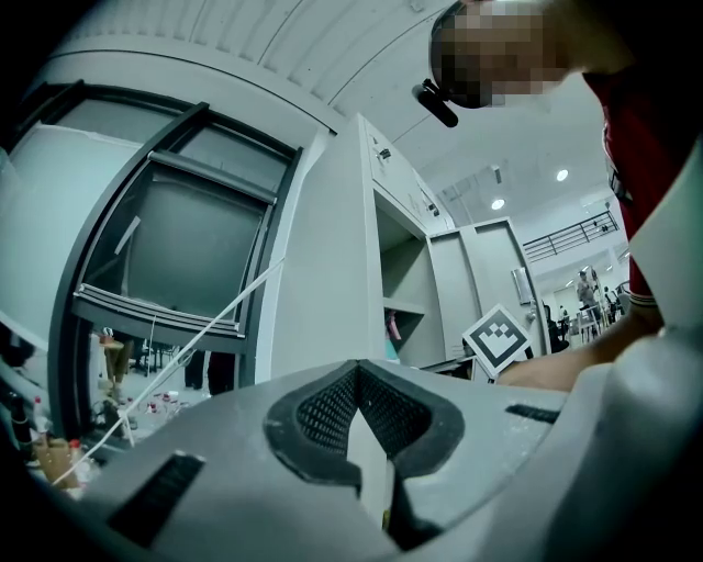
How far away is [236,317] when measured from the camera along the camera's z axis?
716mm

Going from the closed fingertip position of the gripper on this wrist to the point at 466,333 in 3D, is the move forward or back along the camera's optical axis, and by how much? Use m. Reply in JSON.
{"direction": "forward", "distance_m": 0.068}

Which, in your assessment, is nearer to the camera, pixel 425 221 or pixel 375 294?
pixel 375 294

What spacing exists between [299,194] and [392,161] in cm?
44.9

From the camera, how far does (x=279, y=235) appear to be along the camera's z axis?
821 mm

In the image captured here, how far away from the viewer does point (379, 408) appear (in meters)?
0.080

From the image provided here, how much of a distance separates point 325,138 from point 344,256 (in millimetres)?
1435

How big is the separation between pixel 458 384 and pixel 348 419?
71 millimetres

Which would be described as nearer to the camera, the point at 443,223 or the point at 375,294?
the point at 375,294

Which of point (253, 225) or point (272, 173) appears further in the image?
point (272, 173)

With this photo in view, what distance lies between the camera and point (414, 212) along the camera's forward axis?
46.2 centimetres

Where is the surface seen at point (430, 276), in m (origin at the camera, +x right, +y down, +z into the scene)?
(0.226, -0.009, 0.458)

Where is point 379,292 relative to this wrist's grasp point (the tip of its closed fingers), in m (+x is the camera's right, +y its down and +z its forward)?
(0.030, -0.034, 0.122)

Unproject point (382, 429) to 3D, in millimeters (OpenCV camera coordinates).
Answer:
(17, 87, 75)

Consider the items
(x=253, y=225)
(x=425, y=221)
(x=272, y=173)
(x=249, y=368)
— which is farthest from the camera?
(x=272, y=173)

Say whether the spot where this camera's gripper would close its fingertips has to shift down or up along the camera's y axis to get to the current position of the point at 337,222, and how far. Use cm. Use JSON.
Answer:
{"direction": "up", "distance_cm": 17.3}

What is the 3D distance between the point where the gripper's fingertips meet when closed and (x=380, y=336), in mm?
105

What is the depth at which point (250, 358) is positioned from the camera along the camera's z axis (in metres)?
0.627

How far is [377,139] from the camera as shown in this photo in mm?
472

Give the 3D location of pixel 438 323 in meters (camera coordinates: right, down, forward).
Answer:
(0.228, 0.117, 0.402)

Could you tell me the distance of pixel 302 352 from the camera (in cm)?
31.3

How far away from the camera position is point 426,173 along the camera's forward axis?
5.746 feet

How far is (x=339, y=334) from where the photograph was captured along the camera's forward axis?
0.790 ft

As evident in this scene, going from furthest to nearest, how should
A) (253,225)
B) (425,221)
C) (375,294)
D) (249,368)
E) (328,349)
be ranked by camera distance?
(253,225) > (249,368) > (425,221) > (328,349) > (375,294)

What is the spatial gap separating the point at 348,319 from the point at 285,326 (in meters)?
0.266

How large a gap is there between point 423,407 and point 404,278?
1.622 feet

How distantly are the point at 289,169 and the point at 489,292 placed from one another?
146.8 cm
